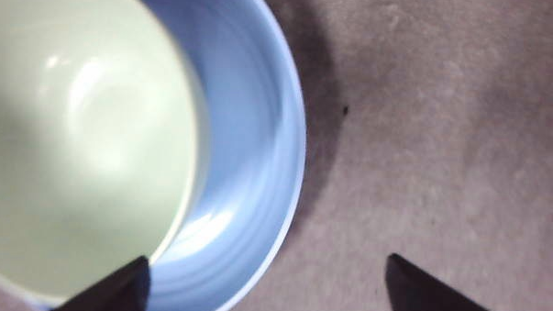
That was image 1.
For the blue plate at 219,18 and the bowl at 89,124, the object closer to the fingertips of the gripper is the blue plate.
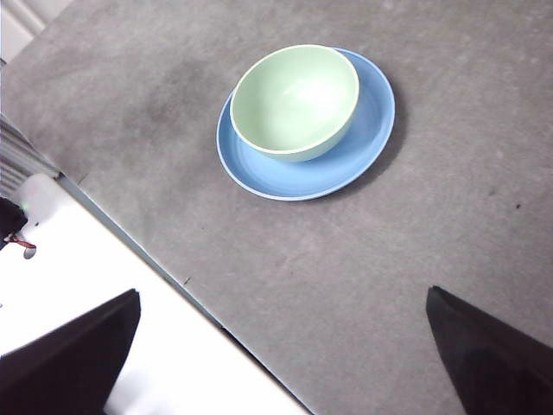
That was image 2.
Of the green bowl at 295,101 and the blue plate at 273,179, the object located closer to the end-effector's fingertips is the blue plate.
